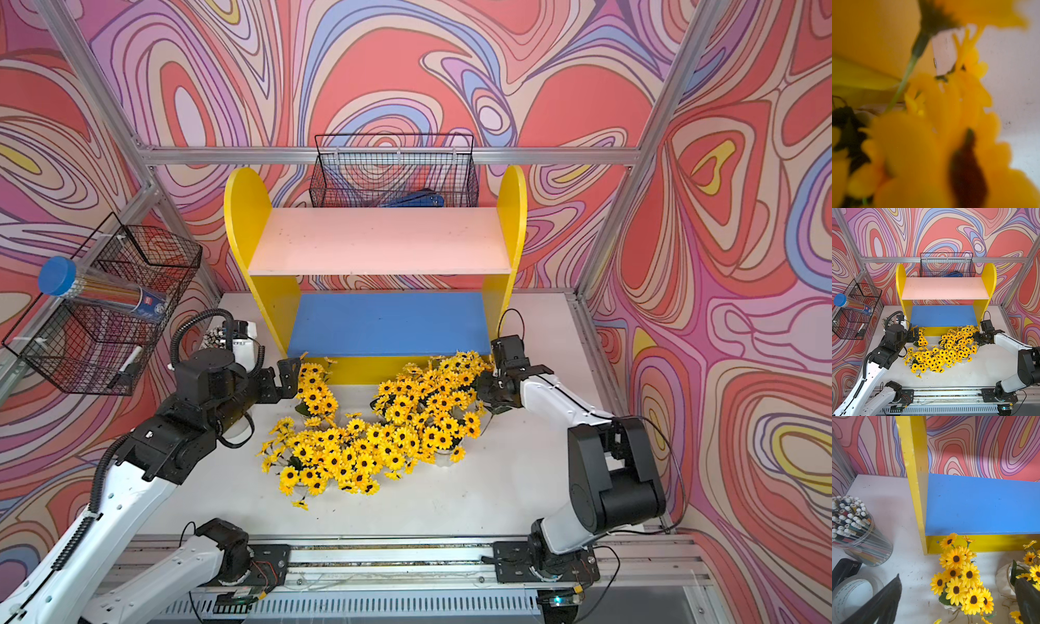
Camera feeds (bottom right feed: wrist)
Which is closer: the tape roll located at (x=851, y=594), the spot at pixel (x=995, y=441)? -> the tape roll located at (x=851, y=594)
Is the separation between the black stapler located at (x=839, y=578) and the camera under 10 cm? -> no
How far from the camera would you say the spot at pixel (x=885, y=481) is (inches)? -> 22.2 in
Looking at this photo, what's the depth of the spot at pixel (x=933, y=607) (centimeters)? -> 31.8 cm
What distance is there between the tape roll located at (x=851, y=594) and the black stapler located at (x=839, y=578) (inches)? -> 2.1 in
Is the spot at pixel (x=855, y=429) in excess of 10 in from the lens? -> yes
